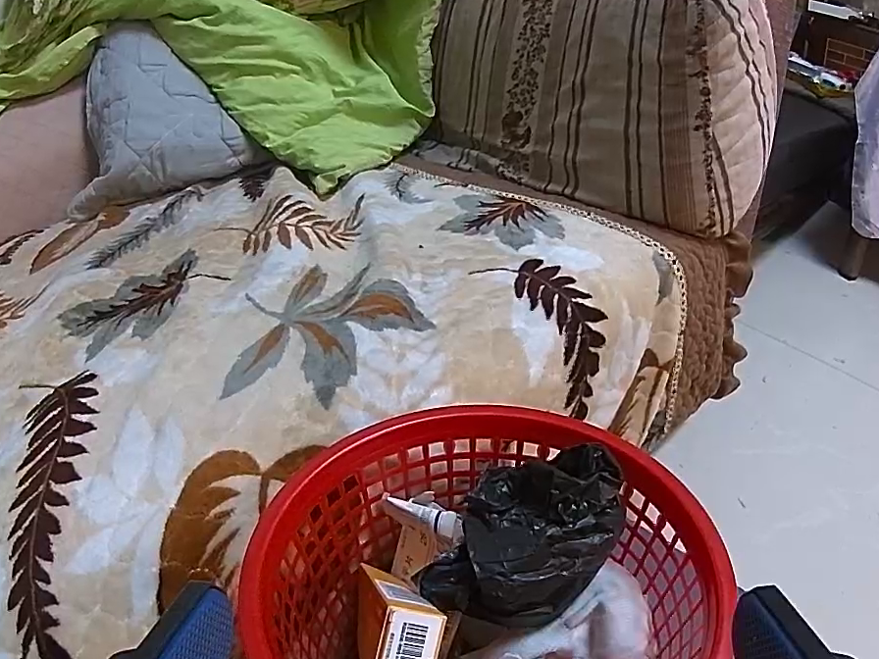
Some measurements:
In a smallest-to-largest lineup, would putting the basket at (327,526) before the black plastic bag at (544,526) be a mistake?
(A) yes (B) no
(A) yes
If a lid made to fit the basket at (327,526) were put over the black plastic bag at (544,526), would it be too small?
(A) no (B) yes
(A) no
